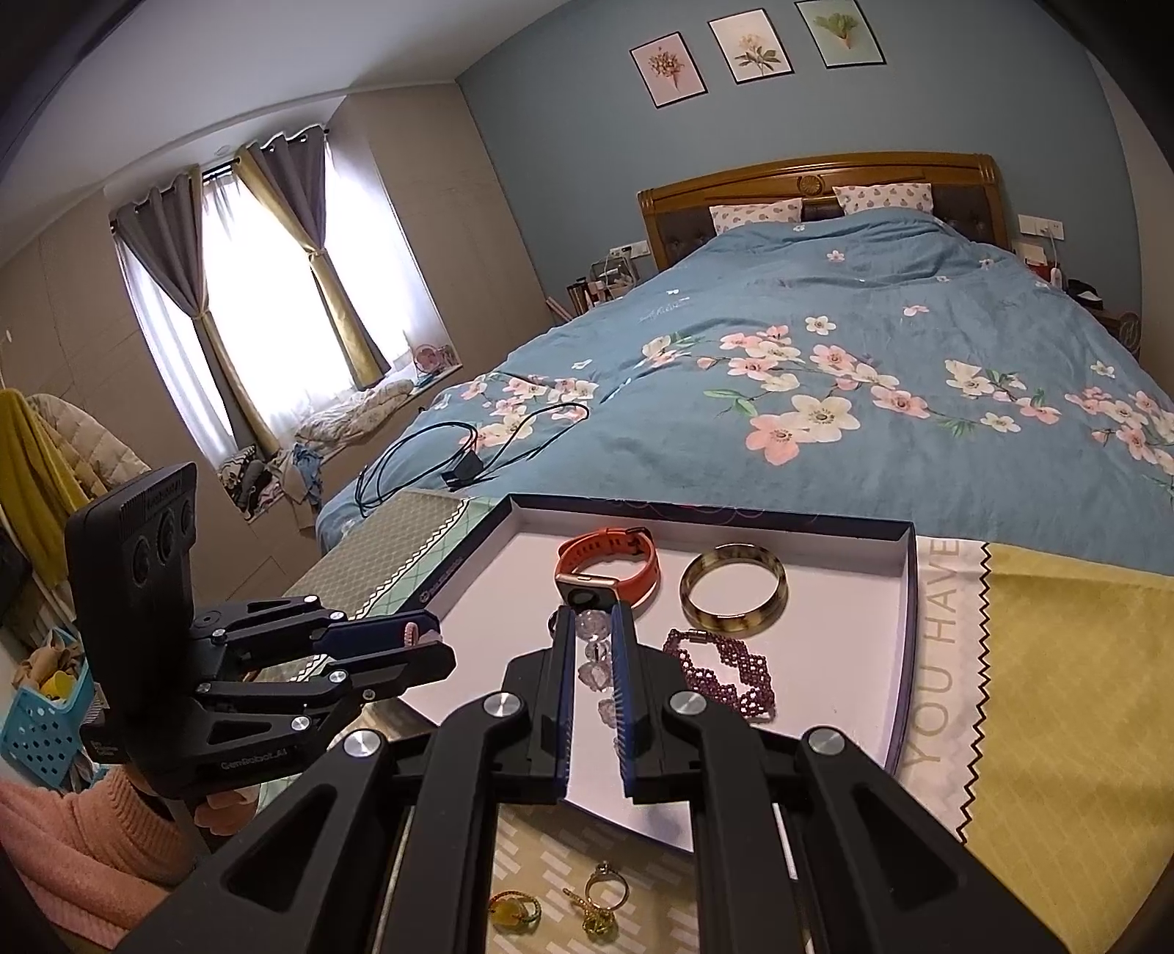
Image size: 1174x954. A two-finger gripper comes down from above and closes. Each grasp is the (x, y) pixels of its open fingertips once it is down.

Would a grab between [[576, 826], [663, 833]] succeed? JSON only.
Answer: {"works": false, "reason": "finger_hits_object"}

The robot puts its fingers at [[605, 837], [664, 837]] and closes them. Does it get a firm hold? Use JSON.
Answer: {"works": false, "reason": "too_narrow"}

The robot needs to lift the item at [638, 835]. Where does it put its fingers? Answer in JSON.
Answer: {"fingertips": [[619, 862], [648, 813]]}

